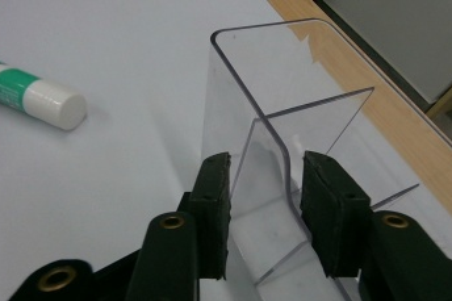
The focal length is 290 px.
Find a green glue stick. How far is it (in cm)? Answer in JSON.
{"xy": [34, 95], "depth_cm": 17.4}
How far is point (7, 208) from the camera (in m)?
0.157
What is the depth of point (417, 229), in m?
0.067
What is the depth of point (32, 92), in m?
0.174
